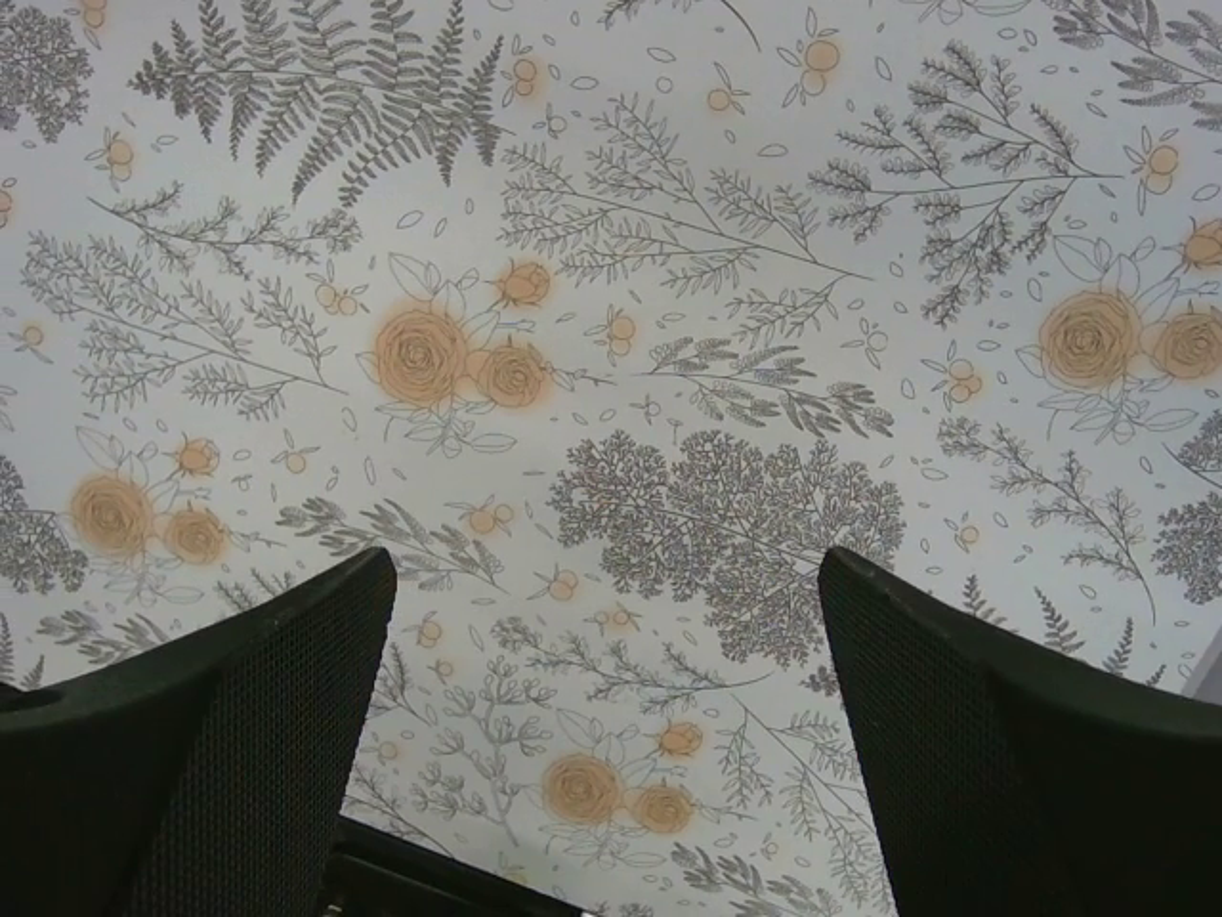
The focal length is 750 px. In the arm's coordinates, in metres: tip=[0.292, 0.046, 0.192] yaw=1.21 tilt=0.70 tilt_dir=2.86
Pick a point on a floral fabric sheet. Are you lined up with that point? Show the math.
Floral fabric sheet: at (608, 310)
Where the gripper would land, going straight down: (640, 437)
Gap right in the image ~ -0.014 m
Gap up in the image ~ 0.054 m
Image right, in the arm's axes = (cos(yaw), sin(yaw)) = (cos(1.21), sin(1.21)) = (0.353, 0.936)
Image up, in the arm's axes = (-sin(yaw), cos(yaw)) = (-0.936, 0.353)
Move = gap right * image right + gap up * image up = -0.014 * (0.353, 0.936) + 0.054 * (-0.936, 0.353) = (-0.055, 0.006) m
New position = tip + move = (0.292, 0.046) + (-0.055, 0.006) = (0.237, 0.052) m
Distance to move = sqrt((-0.055)**2 + 0.006**2) = 0.055 m
Lined up (within 0.02 m)? 0.055 >= 0.02, so no
